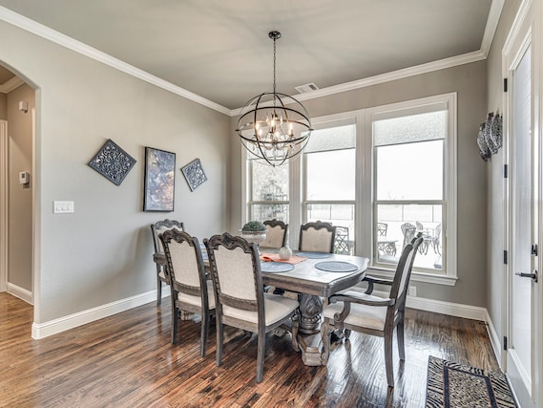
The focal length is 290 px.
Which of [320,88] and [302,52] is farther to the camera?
[320,88]

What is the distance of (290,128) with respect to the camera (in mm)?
2730

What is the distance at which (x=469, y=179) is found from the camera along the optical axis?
10.4 feet

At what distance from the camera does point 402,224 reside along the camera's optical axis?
3.66 metres

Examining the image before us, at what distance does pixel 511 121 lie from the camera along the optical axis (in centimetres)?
203

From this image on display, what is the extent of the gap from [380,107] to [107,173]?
339cm

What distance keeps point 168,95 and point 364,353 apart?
388cm

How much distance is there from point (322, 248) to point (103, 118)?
2875mm

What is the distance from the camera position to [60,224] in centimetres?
301

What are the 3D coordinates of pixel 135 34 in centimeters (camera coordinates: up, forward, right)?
(164, 291, -132)

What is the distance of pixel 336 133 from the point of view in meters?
4.18

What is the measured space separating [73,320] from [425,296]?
3.89 meters

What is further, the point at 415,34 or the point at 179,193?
the point at 179,193

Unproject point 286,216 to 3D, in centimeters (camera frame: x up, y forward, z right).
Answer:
(-20, 470, 25)

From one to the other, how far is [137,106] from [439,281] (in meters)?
4.19

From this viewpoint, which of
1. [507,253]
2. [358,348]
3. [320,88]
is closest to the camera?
[507,253]

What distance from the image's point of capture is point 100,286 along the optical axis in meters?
3.36

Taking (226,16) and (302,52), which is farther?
(302,52)

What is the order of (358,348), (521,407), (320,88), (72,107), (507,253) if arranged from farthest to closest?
(320,88)
(72,107)
(358,348)
(507,253)
(521,407)

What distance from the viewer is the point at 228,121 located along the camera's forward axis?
5171 millimetres

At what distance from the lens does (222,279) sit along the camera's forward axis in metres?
2.26

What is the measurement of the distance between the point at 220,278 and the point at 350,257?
1352 millimetres

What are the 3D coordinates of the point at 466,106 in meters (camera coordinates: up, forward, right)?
(1.08, 3.19, 2.16)
